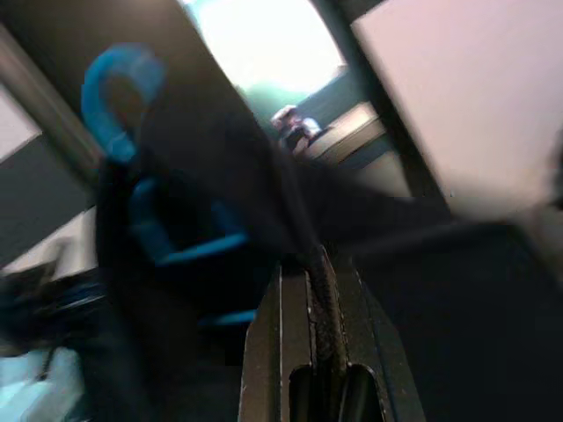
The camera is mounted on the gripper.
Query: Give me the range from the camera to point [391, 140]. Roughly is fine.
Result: approximately 0.96 m
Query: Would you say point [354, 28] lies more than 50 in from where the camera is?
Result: no
